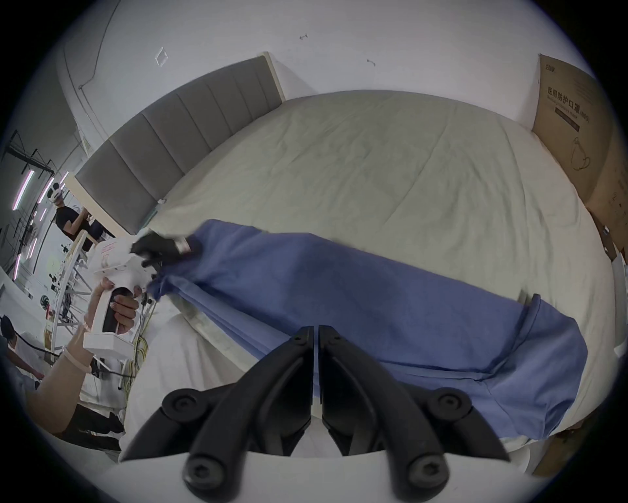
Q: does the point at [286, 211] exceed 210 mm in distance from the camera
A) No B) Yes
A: B
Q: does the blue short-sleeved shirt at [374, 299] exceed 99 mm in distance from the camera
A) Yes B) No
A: A
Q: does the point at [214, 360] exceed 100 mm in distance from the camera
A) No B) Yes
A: B
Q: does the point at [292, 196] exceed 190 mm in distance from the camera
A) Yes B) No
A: A
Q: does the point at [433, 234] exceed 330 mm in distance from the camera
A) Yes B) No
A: B
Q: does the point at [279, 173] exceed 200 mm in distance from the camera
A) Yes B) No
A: A
